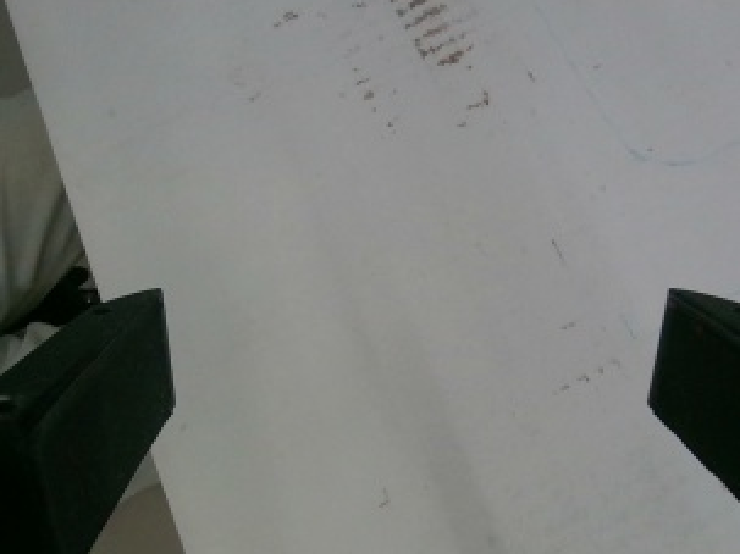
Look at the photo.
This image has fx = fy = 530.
**How far is point (484, 484) from where the picture was taken in centimetres? Tell me briefly.**
Point (484, 484) sits 25.9 cm from the camera.

**Depth of point (20, 250) from the viewer in centimetres? Tell me briefly.**
The camera is separated from point (20, 250) by 46.6 cm.

**Depth ordering question: point (675, 406) in front of point (687, 123) relative to the camera? Reply YES or NO.**
YES.

**Tell which is farther away: point (157, 338) or point (230, 513). Tell me briefly.**
Between point (157, 338) and point (230, 513), the object deeper in the scene is point (230, 513).

**What's the distance to point (677, 335) from the camera position in centimetres? Tell me briefly.**
Point (677, 335) lies at roughly 8.9 cm from the camera.

**How far does point (230, 513) sit from point (675, 406) in centimetres? Tell me briefly.**
Point (230, 513) lies at a distance from point (675, 406) of about 22.8 cm.

